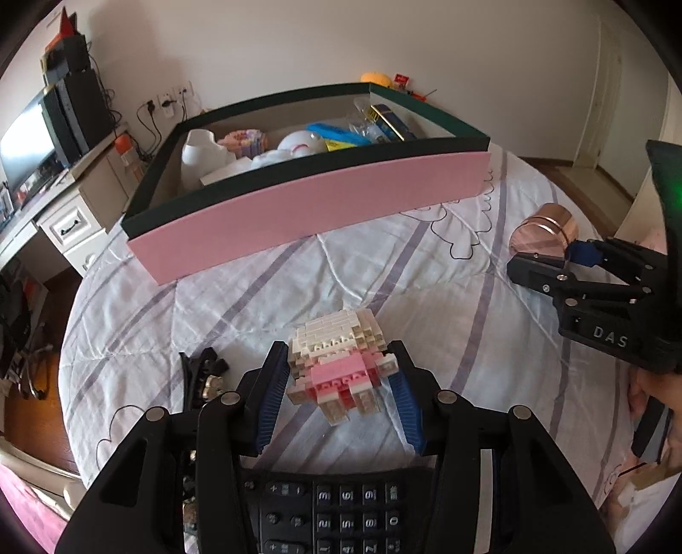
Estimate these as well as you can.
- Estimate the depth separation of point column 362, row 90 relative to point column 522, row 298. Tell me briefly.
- It's 16.4 cm farther away.
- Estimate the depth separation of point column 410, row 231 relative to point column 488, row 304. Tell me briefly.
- It's 4.0 cm farther away.
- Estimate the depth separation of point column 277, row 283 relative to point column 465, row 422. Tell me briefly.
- It's 9.3 cm farther away.
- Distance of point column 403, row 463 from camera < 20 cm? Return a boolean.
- True
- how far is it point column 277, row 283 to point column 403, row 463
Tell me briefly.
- The distance is about 11.8 cm.
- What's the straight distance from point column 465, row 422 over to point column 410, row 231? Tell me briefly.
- 13.8 cm
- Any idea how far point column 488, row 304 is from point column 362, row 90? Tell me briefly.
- ~33.1 cm
